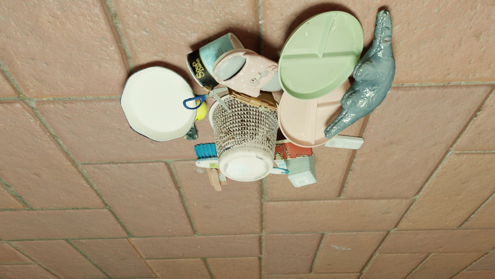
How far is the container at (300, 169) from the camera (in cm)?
121.1
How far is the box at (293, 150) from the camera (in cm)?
109.3
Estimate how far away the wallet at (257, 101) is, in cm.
93.8
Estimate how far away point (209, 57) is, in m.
0.796
